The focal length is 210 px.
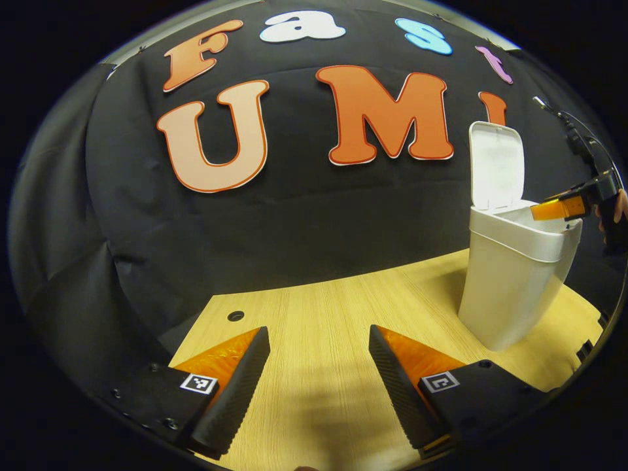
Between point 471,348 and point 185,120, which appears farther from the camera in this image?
point 185,120

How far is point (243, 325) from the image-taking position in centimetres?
55.8

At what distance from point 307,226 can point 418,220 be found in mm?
368

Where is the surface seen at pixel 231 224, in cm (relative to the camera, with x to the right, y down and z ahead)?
(-25.2, -4.1, 61.0)

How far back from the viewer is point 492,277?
0.968 feet

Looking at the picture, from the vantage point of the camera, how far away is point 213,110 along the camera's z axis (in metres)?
0.440

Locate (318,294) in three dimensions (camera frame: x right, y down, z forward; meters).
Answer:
(0.014, 0.222, 0.669)

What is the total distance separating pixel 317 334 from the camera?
49.0 cm

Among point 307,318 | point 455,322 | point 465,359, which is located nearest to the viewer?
point 465,359

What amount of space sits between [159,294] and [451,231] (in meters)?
1.101

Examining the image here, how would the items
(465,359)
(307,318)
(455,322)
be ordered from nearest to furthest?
1. (465,359)
2. (455,322)
3. (307,318)

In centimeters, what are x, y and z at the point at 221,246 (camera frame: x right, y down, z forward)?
(-30.7, 3.9, 64.7)

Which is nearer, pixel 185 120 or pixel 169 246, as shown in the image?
pixel 185 120

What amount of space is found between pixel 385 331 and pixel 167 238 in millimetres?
742

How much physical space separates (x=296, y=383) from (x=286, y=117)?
72.2cm

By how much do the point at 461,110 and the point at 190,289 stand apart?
1.229m

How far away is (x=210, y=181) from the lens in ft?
1.764

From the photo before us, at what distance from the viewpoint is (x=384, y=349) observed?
0.354 feet

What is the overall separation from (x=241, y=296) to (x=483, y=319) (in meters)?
0.768

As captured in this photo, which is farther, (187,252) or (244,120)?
(187,252)

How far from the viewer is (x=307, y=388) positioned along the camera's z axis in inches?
12.72

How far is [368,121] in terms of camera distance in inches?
18.95

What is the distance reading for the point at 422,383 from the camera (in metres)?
0.060
